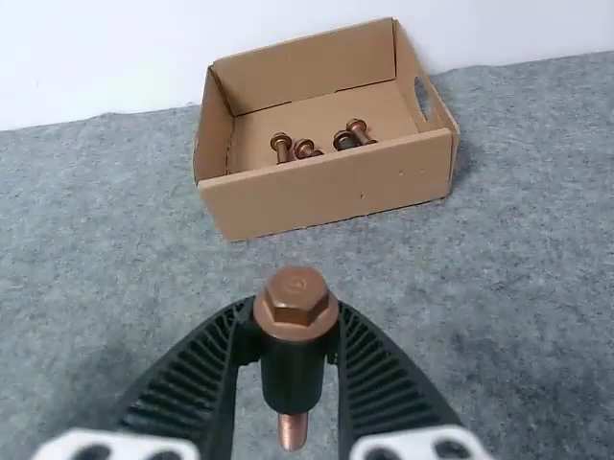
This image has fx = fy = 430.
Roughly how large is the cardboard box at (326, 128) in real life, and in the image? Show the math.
True size ≈ 20.0 cm
Opposite edges: (194, 159), (441, 101)
Size in the image = √((441 − 194)² + (159 − 101)²) = 254 px
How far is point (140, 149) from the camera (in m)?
0.47
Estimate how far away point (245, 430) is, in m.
0.27
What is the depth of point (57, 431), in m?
0.29
